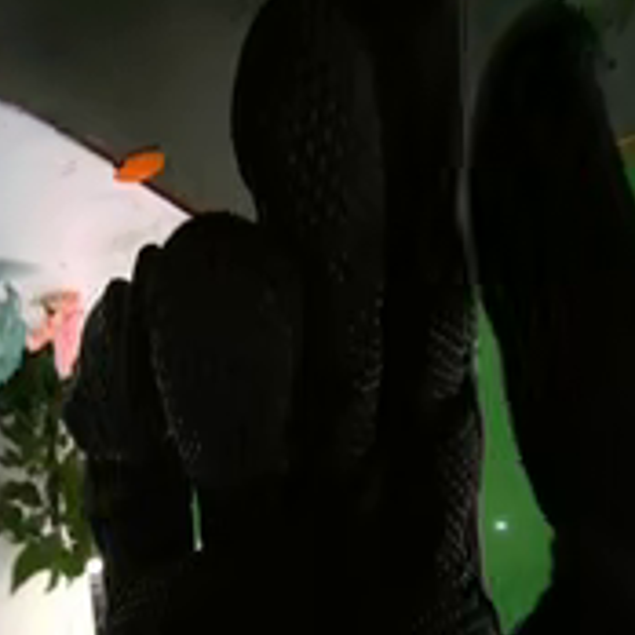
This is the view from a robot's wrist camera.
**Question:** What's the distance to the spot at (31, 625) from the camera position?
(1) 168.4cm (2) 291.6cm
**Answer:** 2

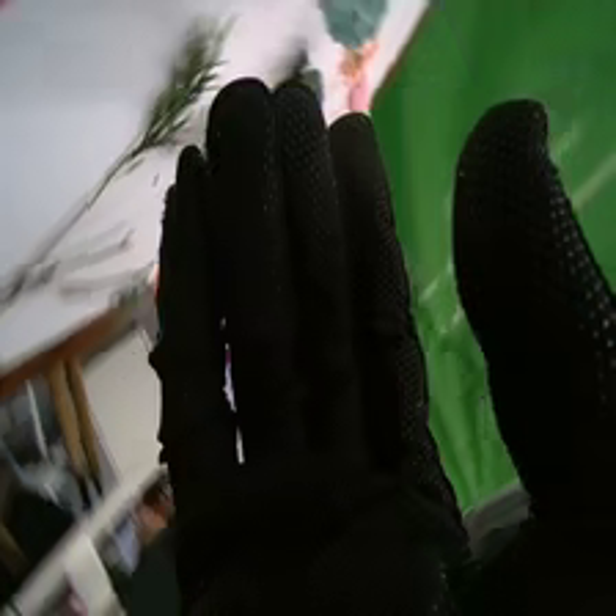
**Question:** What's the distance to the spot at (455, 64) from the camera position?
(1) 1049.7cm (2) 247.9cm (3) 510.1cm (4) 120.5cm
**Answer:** 4

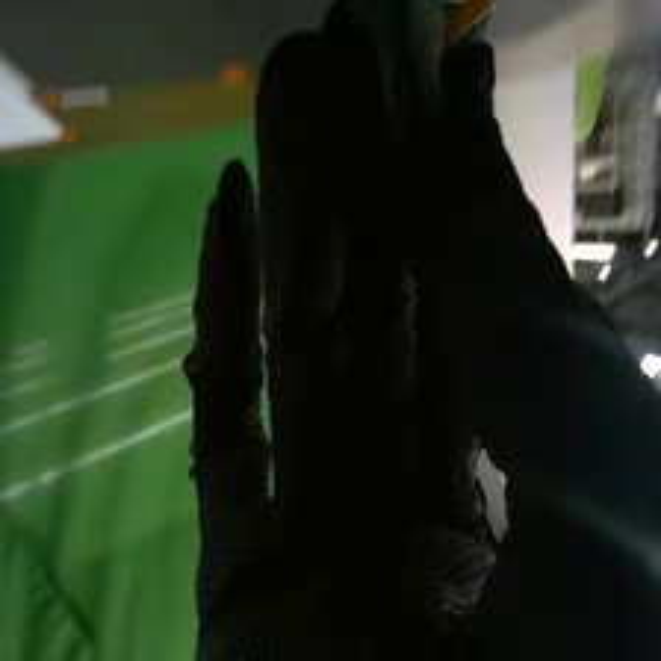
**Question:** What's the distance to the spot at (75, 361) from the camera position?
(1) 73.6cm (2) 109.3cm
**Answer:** 2

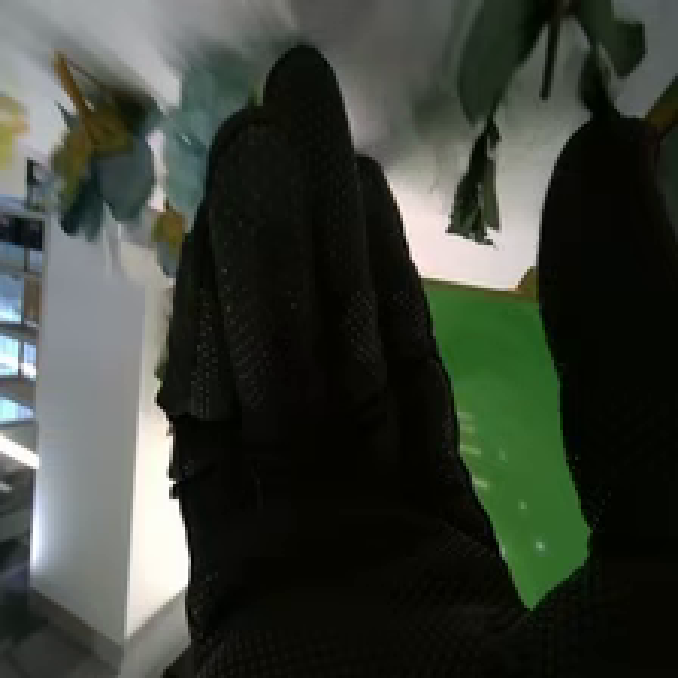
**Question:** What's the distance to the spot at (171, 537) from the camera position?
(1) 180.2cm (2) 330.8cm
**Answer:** 2

